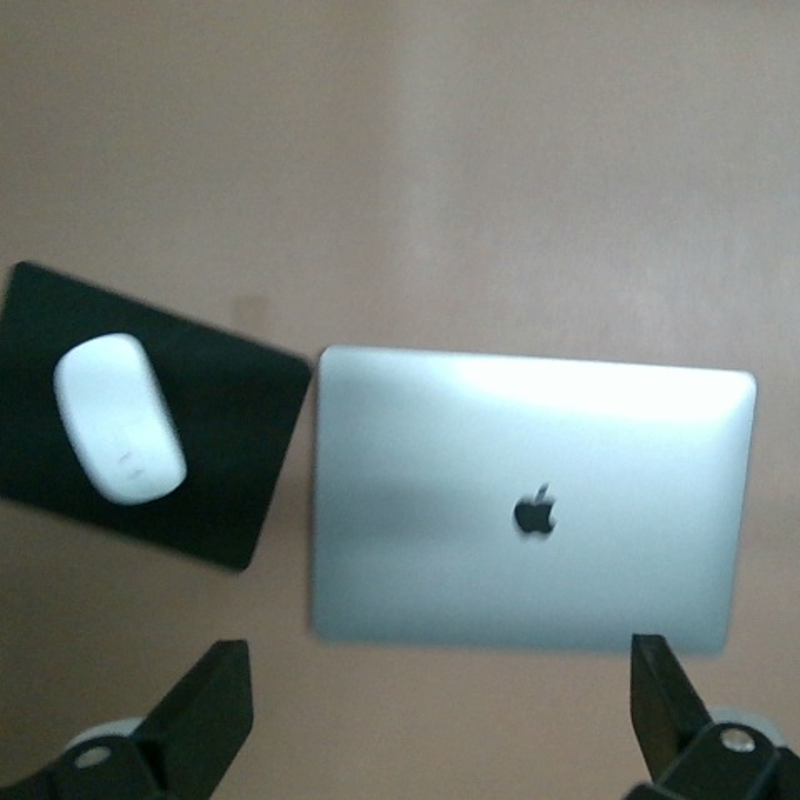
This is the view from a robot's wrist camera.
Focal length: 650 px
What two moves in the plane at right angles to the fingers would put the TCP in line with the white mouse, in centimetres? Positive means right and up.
[-22.9, 3.3]

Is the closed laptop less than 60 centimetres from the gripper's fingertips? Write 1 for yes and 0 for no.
1

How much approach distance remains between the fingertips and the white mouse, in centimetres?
25.7

